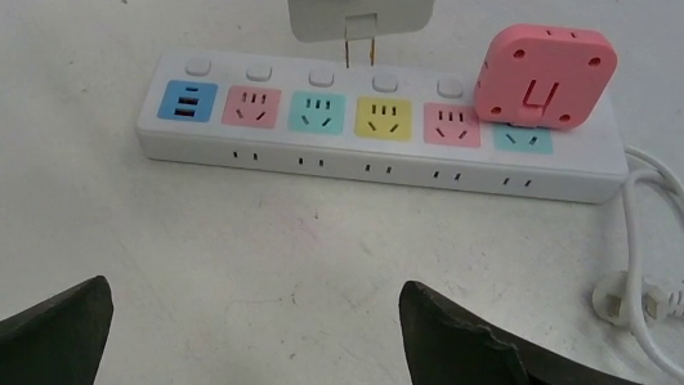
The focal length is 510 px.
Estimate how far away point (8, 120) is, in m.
0.366
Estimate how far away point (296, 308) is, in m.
0.288
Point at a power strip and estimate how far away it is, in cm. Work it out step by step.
Location: (387, 125)
Edge pixels: (146, 99), (623, 148)
Size in pixels = sqrt((623 - 146)^2 + (148 - 99)^2) = 480 px
True size: about 29.7 cm
Distance from the camera = focal length * true size / size in pixels = 510 * 29.7 / 480 = 31.6 cm
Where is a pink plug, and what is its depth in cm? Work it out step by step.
Location: (545, 75)
Edge pixels: (480, 71), (607, 83)
Size in pixels = sqrt((607 - 480)^2 + (83 - 71)^2) = 128 px
True size: about 6.8 cm
Distance from the camera = focal length * true size / size in pixels = 510 * 6.8 / 128 = 27.1 cm
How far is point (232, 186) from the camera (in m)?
0.331
